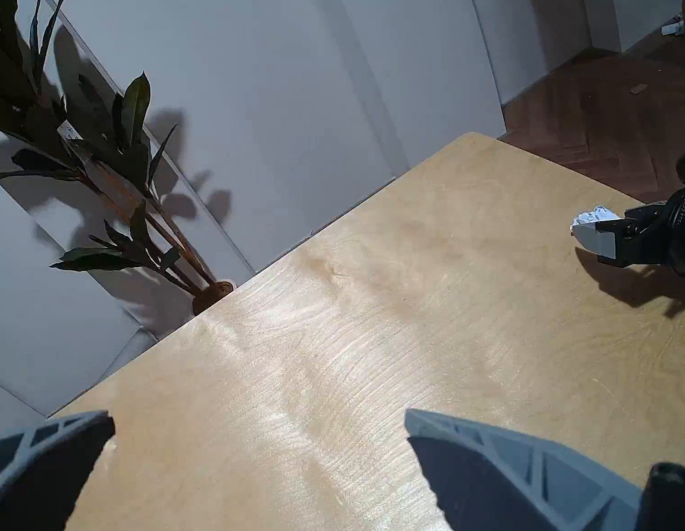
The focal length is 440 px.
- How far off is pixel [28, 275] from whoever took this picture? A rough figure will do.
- 1.6 m.
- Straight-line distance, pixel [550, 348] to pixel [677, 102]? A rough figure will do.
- 1.9 m.
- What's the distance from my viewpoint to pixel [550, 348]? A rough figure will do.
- 0.4 m.
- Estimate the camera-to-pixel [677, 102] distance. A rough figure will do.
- 1.7 m.
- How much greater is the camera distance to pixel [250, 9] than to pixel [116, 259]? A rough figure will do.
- 0.2 m.
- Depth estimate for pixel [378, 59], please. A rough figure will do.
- 1.6 m.
